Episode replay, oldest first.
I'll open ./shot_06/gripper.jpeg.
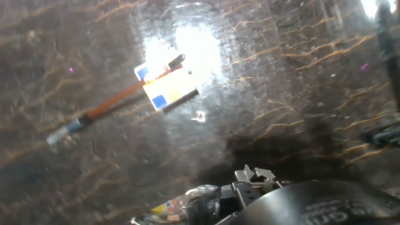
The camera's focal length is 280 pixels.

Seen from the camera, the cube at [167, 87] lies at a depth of 0.34 m.
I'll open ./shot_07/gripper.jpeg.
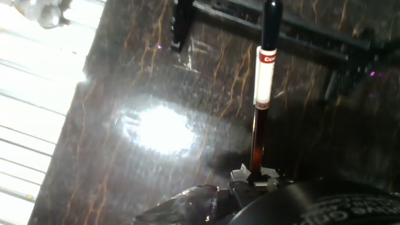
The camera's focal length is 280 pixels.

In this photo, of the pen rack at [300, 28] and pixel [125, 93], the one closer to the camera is the pen rack at [300, 28].
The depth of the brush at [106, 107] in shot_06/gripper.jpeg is 0.40 m.
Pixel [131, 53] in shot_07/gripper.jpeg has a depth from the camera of 0.44 m.
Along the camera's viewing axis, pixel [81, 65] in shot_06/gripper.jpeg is 0.39 m out.
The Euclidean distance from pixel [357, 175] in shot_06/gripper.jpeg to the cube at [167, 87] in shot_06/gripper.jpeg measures 0.29 m.
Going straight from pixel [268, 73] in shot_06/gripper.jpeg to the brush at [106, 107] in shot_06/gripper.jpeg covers 0.23 m.
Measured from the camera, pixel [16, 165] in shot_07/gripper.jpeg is 0.43 m away.
